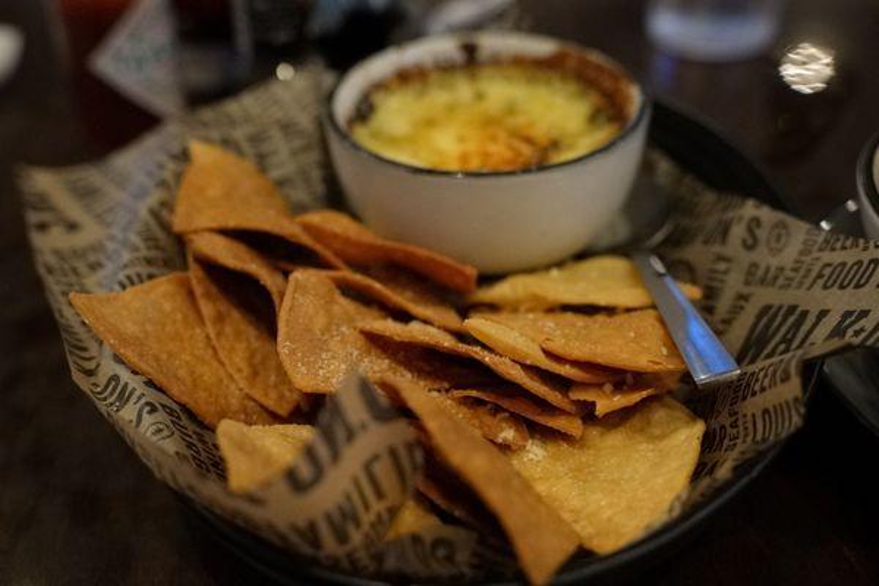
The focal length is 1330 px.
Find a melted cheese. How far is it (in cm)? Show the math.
Pixel: (485, 119)
Edge pixels: (353, 122), (611, 116)
Size in pixels = sqrt((611 - 353)^2 + (122 - 116)^2) = 258 px
Real size ≈ 9.2 cm
Distance from the camera = focal length * real size / size in pixels = 1330 * 9.2 / 258 = 47.4 cm
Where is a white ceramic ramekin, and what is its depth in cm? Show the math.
Pixel: (487, 199)
Edge pixels: (328, 144), (630, 185)
Size in pixels = sqrt((630 - 328)^2 + (185 - 144)^2) = 305 px
Real size ≈ 10.1 cm
Distance from the camera = focal length * real size / size in pixels = 1330 * 10.1 / 305 = 44.0 cm
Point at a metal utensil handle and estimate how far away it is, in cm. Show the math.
Pixel: (686, 324)
Edge pixels: (638, 251), (722, 381)
Size in pixels = sqrt((722 - 638)^2 + (381 - 251)^2) = 155 px
Real size ≈ 4.6 cm
Distance from the camera = focal length * real size / size in pixels = 1330 * 4.6 / 155 = 39.5 cm
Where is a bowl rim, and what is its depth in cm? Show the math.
Pixel: (488, 175)
Edge pixels: (324, 116), (649, 104)
Size in pixels = sqrt((649 - 324)^2 + (116 - 104)^2) = 325 px
Real size ≈ 10.9 cm
Distance from the camera = focal length * real size / size in pixels = 1330 * 10.9 / 325 = 44.6 cm
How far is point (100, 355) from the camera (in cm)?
38.9
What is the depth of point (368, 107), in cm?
47.6
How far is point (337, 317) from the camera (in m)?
0.401
